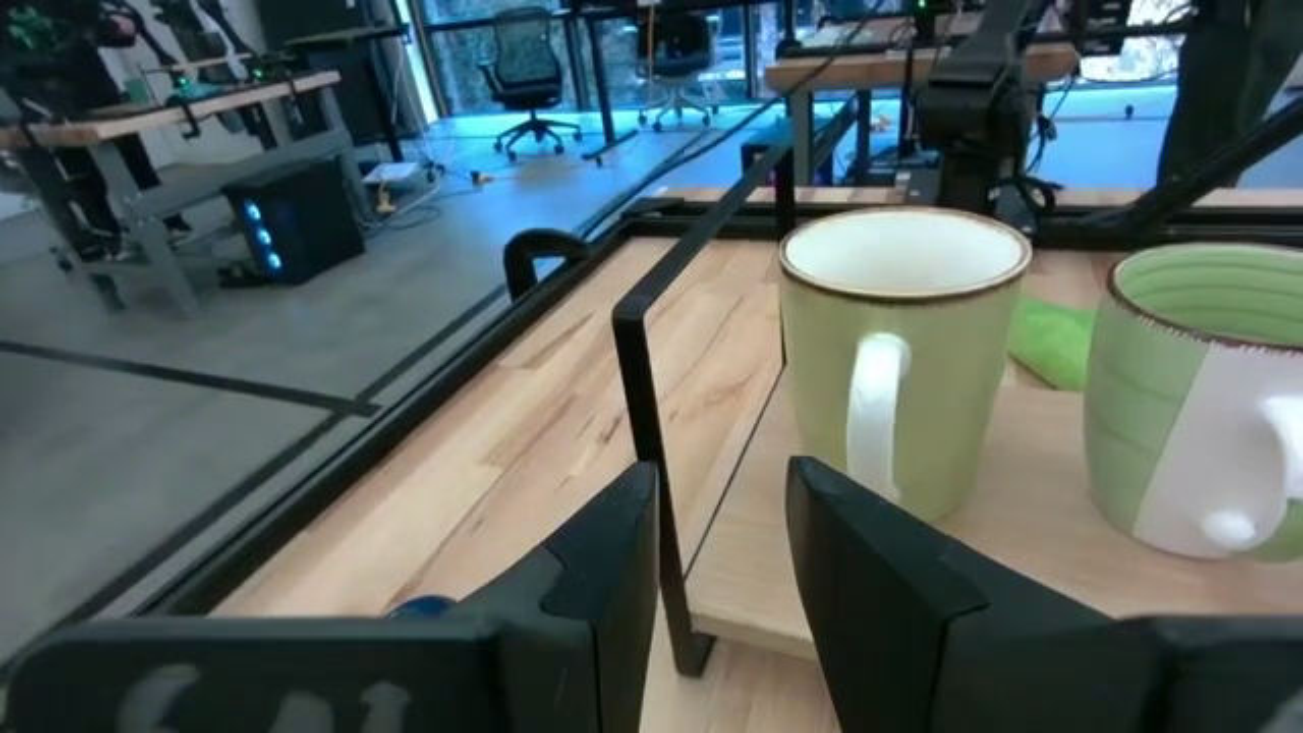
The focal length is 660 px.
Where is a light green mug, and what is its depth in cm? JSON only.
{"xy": [902, 273], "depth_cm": 28.0}
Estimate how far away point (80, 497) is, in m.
1.92
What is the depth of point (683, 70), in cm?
486.2
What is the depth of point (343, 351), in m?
2.56
